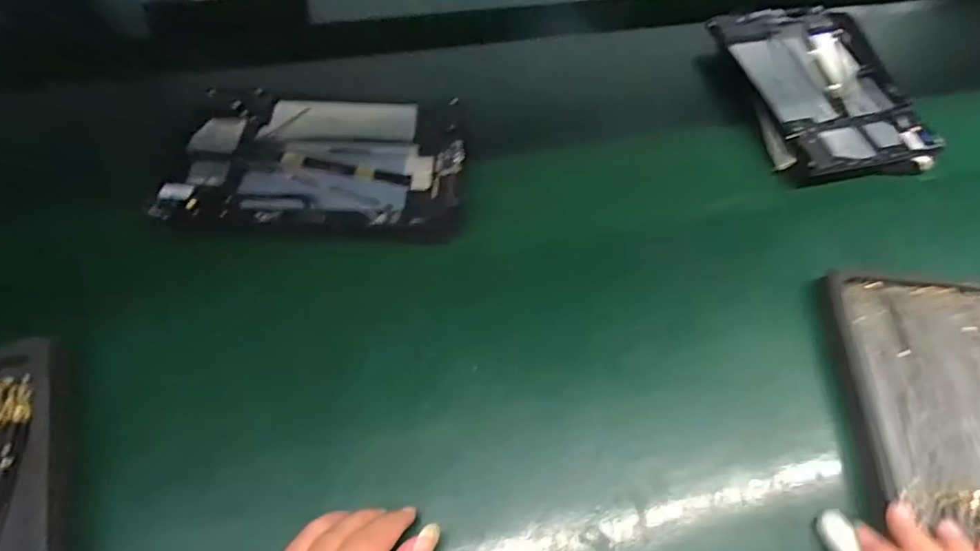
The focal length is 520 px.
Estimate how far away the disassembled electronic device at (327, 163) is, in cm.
45.6
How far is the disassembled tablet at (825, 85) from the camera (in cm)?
54.9
